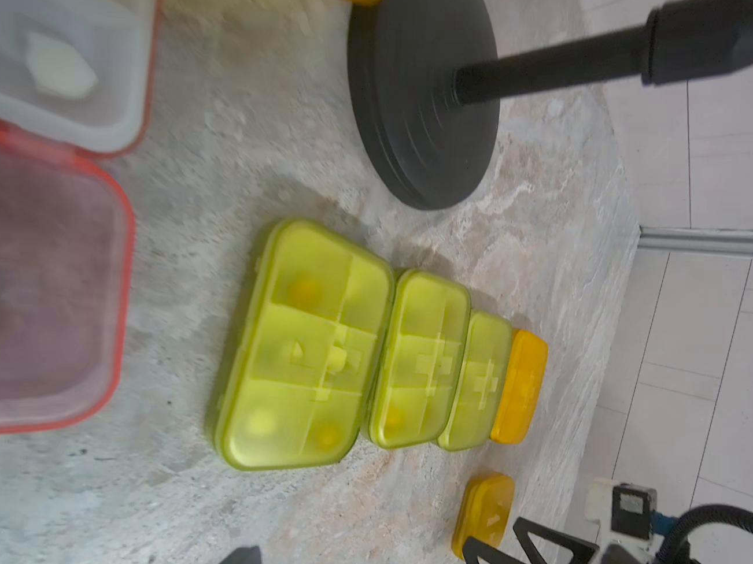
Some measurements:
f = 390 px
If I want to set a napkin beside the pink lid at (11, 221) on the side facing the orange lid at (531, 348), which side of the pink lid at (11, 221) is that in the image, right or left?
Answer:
right
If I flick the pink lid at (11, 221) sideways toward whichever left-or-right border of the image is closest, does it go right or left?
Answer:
left
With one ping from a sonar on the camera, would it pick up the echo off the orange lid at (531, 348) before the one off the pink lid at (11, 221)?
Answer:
no
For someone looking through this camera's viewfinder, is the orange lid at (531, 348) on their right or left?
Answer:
right
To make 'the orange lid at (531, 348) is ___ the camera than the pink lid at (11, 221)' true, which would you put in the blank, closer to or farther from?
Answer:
farther from
